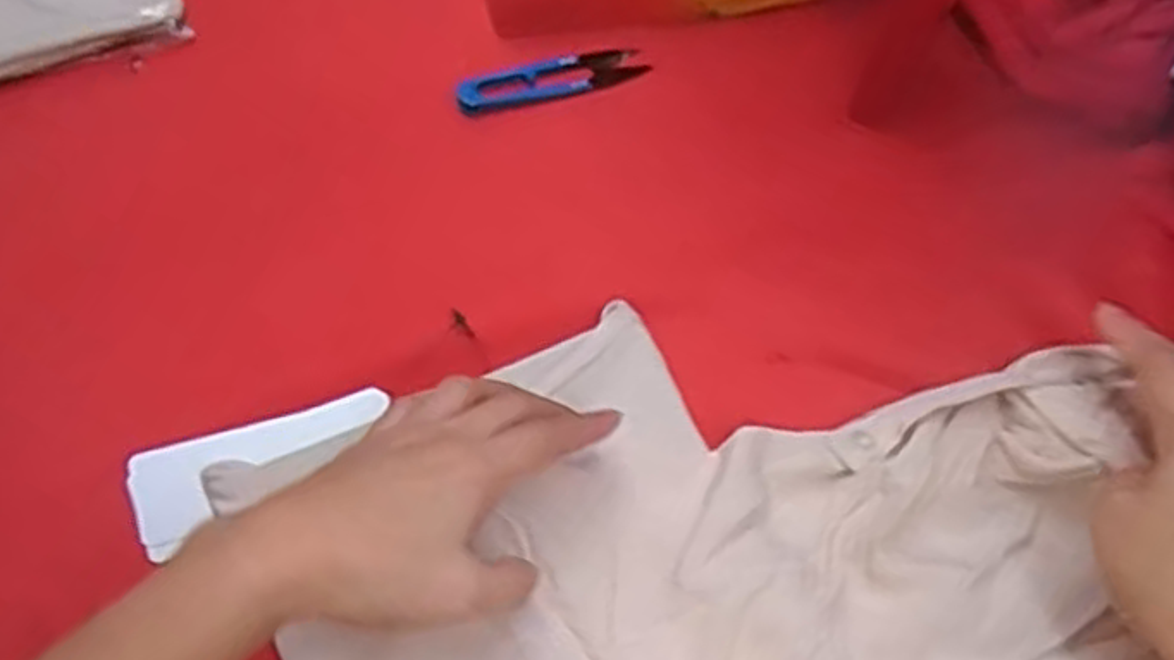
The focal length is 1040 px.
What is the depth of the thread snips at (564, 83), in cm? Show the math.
Edges: (455, 102), (645, 62)
Real span ≈ 10.3 cm
Span in pixels = sqrt((645 - 455)^2 + (102 - 62)^2) = 194 px
Distance from the camera = focal length * real span / span in pixels = 1040 * 10.3 / 194 = 55.2 cm
